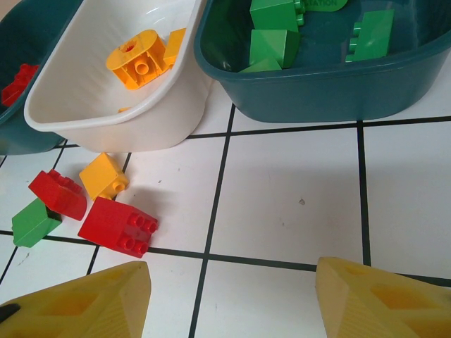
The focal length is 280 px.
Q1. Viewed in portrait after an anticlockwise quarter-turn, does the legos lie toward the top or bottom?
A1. bottom

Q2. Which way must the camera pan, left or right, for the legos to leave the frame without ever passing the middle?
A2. right

